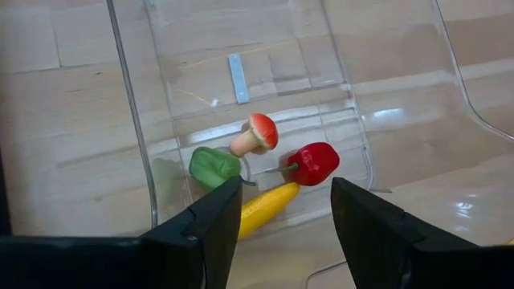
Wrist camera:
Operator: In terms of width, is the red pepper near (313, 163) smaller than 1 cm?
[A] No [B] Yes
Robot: A
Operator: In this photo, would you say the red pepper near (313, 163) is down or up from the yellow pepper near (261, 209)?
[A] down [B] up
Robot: B
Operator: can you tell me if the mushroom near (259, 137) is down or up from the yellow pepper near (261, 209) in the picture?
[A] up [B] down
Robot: A
